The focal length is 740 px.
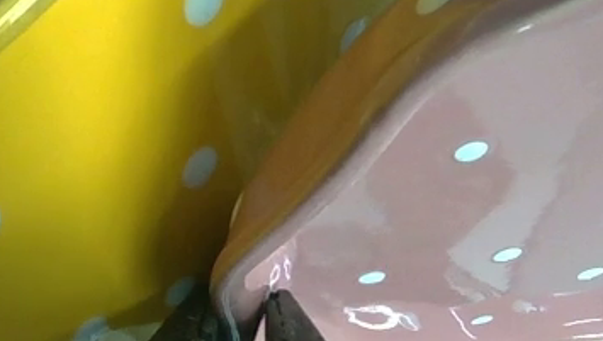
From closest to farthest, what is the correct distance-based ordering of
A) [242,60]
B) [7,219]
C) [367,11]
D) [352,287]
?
[7,219], [242,60], [367,11], [352,287]

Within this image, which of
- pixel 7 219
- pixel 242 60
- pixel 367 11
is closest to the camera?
pixel 7 219

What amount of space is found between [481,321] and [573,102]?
0.287 feet

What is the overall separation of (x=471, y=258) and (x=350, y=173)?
3.01 inches

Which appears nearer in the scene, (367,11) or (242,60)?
(242,60)

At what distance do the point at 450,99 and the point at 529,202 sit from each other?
4.7 centimetres

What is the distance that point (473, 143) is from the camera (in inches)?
5.16

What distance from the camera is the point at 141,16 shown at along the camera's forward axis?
0.10m

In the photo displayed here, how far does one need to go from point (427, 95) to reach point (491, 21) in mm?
12

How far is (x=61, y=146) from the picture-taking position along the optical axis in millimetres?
98

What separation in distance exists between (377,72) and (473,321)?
4.43 inches

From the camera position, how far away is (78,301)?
117mm

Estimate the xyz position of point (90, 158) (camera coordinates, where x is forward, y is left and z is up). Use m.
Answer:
(0.103, 0.030, 0.002)

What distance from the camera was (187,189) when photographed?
12.4cm

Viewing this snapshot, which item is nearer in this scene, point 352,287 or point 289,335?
point 289,335

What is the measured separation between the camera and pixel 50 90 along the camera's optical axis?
0.09 metres

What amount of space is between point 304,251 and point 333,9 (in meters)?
0.05

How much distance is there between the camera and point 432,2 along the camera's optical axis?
105 mm

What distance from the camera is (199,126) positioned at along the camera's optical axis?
119 mm

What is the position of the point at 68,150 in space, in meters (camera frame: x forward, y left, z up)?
(0.099, 0.032, 0.003)

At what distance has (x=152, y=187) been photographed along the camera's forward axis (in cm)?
11.7

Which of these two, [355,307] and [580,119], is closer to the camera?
[580,119]

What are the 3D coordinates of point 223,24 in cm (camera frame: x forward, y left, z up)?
(11.1, 1.2, 2.2)
